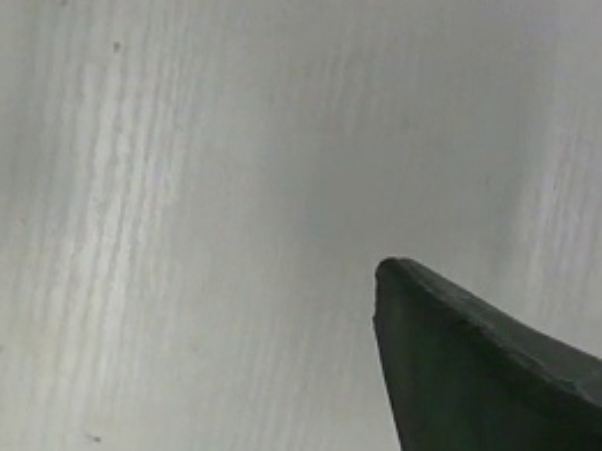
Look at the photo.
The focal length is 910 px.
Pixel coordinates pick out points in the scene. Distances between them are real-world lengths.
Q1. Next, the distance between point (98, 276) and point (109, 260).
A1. ~0.006 m

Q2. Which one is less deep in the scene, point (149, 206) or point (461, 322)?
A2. point (461, 322)

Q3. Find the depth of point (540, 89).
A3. ~0.238 m

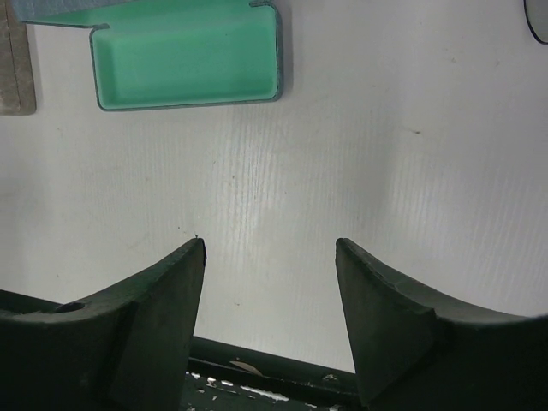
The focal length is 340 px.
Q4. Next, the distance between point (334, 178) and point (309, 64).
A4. ~0.086 m

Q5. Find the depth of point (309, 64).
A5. ~0.245 m

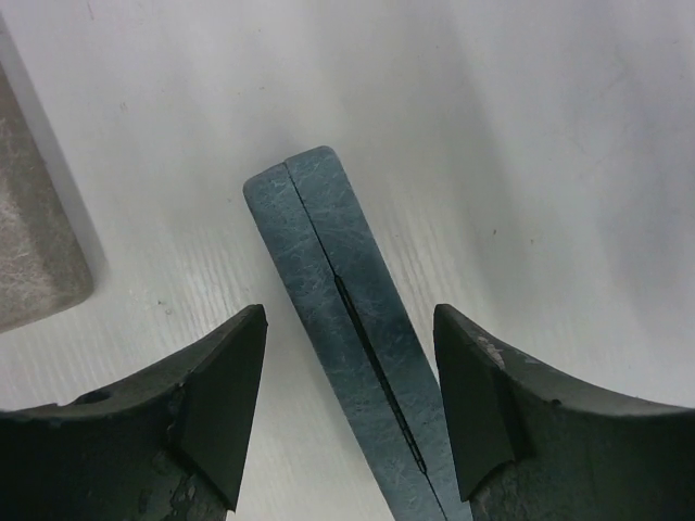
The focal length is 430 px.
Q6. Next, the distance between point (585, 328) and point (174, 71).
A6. ~0.241 m

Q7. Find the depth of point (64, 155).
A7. ~0.189 m

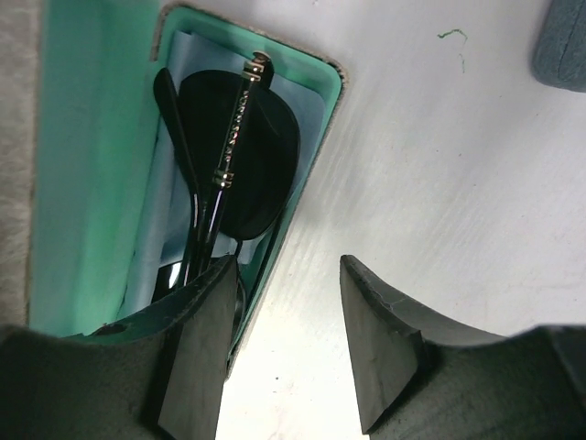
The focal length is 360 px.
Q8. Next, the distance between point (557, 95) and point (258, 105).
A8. ~0.121 m

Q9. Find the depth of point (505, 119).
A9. ~0.147 m

